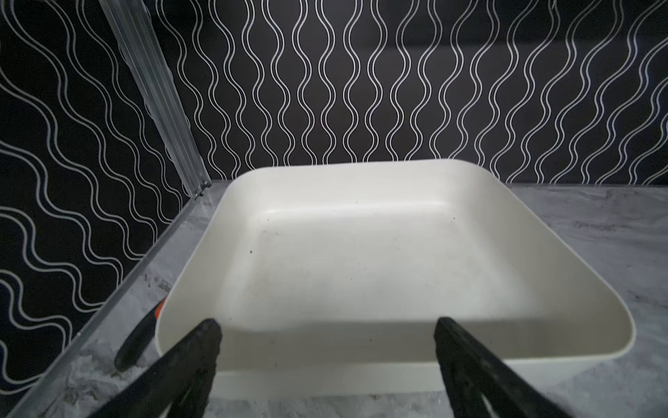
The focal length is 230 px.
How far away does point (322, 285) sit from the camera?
0.945 ft

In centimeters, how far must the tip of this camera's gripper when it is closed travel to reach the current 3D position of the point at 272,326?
18.6

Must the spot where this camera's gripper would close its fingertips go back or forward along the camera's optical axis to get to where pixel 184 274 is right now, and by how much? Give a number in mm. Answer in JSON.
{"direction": "forward", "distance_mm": 119}

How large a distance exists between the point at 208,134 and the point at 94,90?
0.173m

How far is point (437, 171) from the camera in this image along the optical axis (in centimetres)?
35.7

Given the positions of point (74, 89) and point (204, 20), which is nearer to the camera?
point (74, 89)

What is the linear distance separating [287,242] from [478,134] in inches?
15.25

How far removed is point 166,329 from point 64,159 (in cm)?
26.2

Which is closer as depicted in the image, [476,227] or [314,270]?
[314,270]

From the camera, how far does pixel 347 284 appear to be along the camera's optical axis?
287mm

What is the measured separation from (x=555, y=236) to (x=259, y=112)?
0.452m

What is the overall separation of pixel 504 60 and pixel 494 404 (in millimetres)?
460

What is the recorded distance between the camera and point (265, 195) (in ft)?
1.220

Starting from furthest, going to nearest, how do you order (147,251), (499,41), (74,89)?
(147,251)
(499,41)
(74,89)

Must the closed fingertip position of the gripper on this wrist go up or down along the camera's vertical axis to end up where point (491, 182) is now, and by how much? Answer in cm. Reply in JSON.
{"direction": "up", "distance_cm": 6.9}

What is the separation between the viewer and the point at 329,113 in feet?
1.421

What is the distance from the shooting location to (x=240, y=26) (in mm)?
370

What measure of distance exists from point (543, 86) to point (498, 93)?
66mm

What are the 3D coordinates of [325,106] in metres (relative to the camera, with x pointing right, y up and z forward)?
(-0.006, 0.154, 0.428)

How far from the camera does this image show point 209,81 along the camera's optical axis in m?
0.417

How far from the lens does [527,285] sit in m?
0.262

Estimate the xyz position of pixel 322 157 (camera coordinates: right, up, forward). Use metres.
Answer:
(-0.014, 0.075, 0.481)

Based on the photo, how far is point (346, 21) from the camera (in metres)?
0.358

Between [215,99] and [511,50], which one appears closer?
[511,50]

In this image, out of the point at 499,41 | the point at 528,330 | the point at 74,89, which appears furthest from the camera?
the point at 499,41

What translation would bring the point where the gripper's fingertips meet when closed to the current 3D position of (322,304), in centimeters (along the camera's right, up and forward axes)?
(-0.6, -6.5, 17.4)

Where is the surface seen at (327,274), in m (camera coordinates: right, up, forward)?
(-0.002, -0.092, 0.300)
